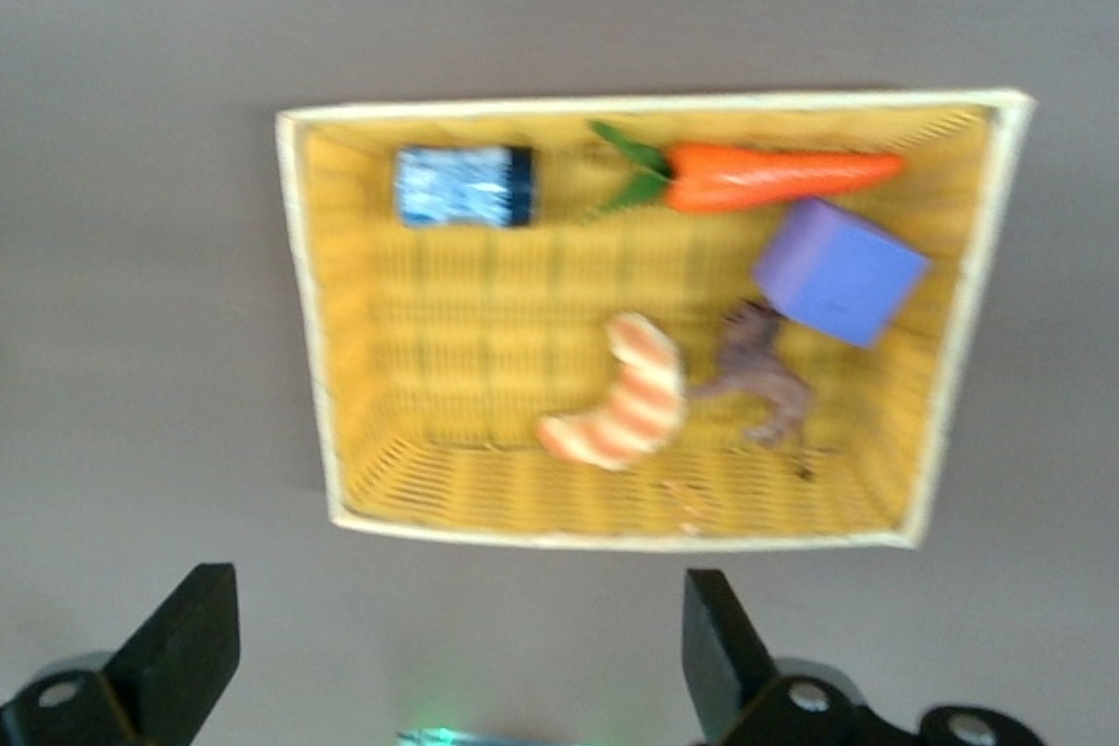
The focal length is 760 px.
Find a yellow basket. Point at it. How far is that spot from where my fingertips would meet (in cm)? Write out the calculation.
Where the fingertips would meet: at (469, 586), depth ≈ 16.4 cm
Yellow basket: at (450, 334), depth ≈ 51.7 cm
Ahead = object depth − fingertip depth = 51.7 − 16.4 = 35.3 cm
Right of the fingertips ≈ -3.6 cm
Down from the fingertips ≈ -4.3 cm
Total distance = √(ahead² + right² + down²) = √(35.3² + (-3.6)² + (-4.3)²) = 35.7 cm
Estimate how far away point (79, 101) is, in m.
0.466
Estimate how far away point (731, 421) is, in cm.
53.0
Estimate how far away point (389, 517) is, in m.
0.518
